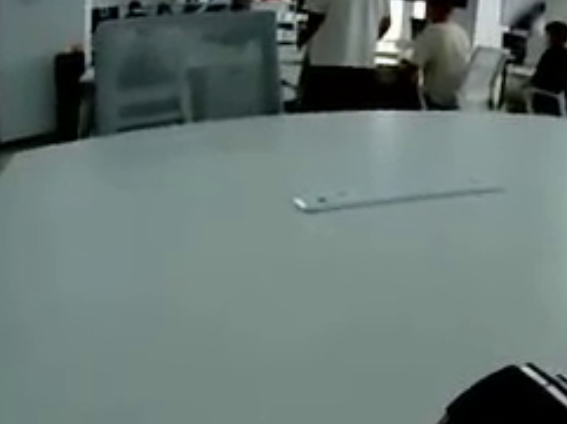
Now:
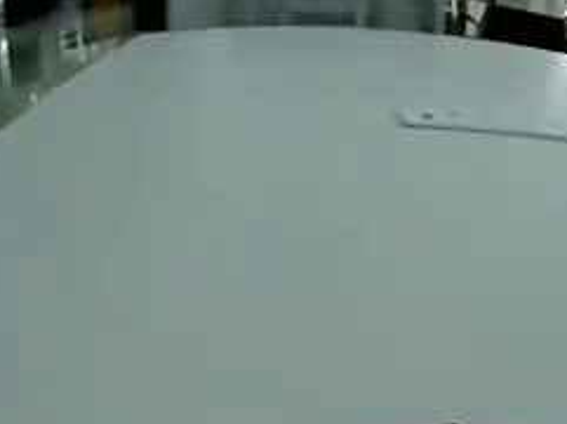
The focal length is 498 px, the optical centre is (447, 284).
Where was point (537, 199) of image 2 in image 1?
[440, 246]
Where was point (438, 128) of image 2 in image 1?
[332, 209]
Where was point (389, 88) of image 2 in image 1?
[282, 176]
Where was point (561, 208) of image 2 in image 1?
[460, 249]
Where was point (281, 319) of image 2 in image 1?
[319, 368]
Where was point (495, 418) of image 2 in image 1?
hidden
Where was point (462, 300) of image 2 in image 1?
[428, 326]
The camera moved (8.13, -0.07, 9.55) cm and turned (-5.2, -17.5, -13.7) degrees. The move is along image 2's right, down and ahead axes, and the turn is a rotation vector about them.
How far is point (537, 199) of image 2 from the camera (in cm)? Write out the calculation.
Same point in image 1: (440, 246)
Lens distortion: small
With the camera's turn undone = (440, 246) rotated by (5.2, 17.5, 13.7) degrees = (611, 216)
Parallax in x = 611 - 537 = 74 px
Pixels from centre = 611 - 447 = 164 px
Depth = (focal length · move right - pixels from centre · move ahead) / parallax = (498 · 8.13 - 164 · 9.55) / 74 = (4048.74 - 1566.2) / 74 = 2482.54 / 74 = 33.5 cm
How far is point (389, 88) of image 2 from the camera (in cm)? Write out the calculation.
Same point in image 1: (282, 176)
Lens distortion: too large to triangulate
Estimated depth ≈ 49.9 cm
